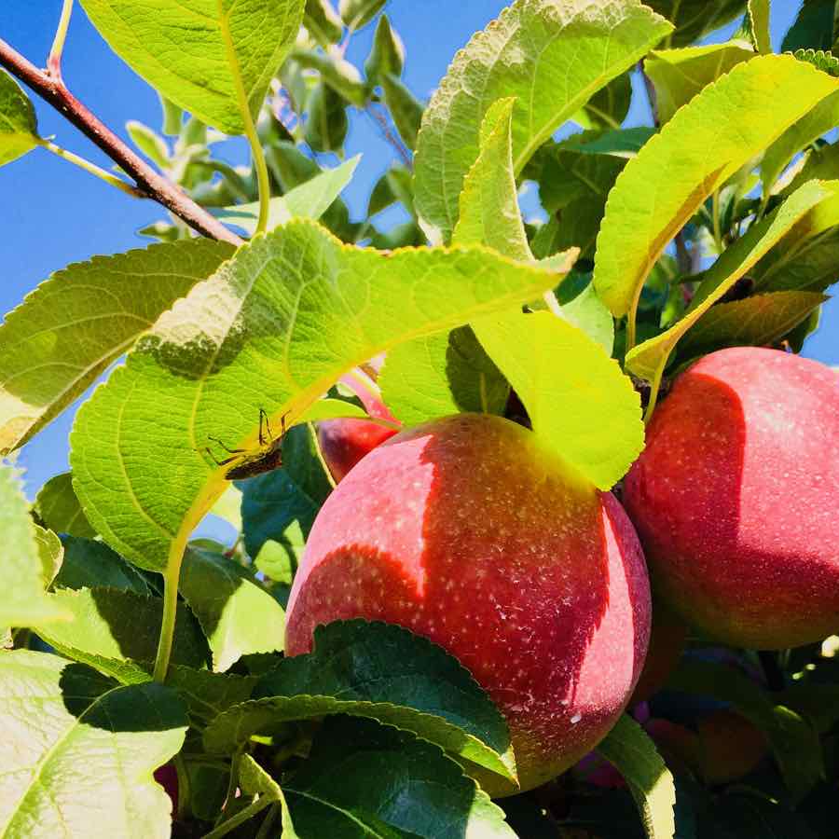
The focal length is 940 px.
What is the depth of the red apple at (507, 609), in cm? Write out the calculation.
Edge pixels: (328, 497), (639, 676)
Physical size ≈ 6.7 cm
Apparent size = √((639 − 328)² + (676 − 497)²) = 359 px
Depth = focal length × physical size / apparent size = 940 × 6.7 / 359 = 17.5 cm
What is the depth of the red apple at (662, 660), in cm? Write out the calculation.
Edge pixels: (661, 602), (635, 705)
Physical size ≈ 2.9 cm
Apparent size = √((661 − 635)² + (705 − 602)²) = 106 px
Depth = focal length × physical size / apparent size = 940 × 2.9 / 106 = 25.7 cm
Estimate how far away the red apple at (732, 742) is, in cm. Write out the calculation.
Edge pixels: (726, 710), (726, 782)
Physical size ≈ 3.0 cm
Apparent size = 782 − 710 = 72 px
Depth = focal length × physical size / apparent size = 940 × 3.0 / 72 = 39.2 cm
